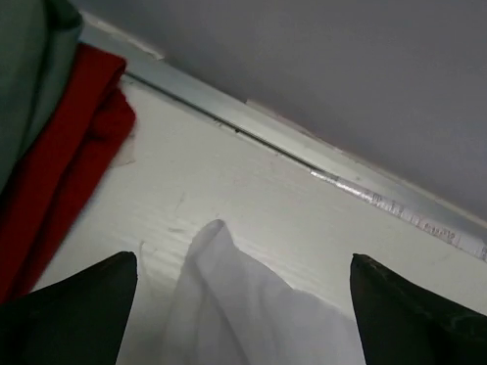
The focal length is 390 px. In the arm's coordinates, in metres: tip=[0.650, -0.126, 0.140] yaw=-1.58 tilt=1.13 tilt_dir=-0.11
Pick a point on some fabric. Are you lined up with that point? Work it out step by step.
Fabric: at (13, 28)
Going straight down, the gripper lands at: (213, 282)
Error right in the picture ≈ -0.108 m
Error up in the picture ≈ 0.114 m
Picture right, in the arm's axes = (cos(yaw), sin(yaw)) = (cos(-1.58), sin(-1.58)) = (-0.009, -1.000)
Picture up, in the arm's axes = (-sin(yaw), cos(yaw)) = (1.000, -0.009)
Move = error right × picture right + error up × picture up = -0.108 × (-0.009, -1.000) + 0.114 × (1.000, -0.009) = (0.115, 0.107) m
Target = tip + move = (0.650, -0.126) + (0.115, 0.107) = (0.765, -0.019) m
Length of the move = √(0.115² + 0.107²) = 0.157 m
Lined up (within 0.02 m)? 0.157 ≥ 0.02, so no
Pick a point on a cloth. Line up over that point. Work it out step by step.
Cloth: at (57, 176)
Going straight down, the gripper lands at: (213, 282)
Error right in the picture ≈ -0.096 m
Error up in the picture ≈ 0.057 m
Picture right, in the arm's axes = (cos(yaw), sin(yaw)) = (cos(-1.58), sin(-1.58)) = (-0.009, -1.000)
Picture up, in the arm's axes = (-sin(yaw), cos(yaw)) = (1.000, -0.009)
Move = error right × picture right + error up × picture up = -0.096 × (-0.009, -1.000) + 0.057 × (1.000, -0.009) = (0.058, 0.095) m
Target = tip + move = (0.650, -0.126) + (0.058, 0.095) = (0.708, -0.031) m
Length of the move = √(0.058² + 0.095²) = 0.111 m
Lined up before moving (within 0.02 m)? 0.111 ≥ 0.02, so no
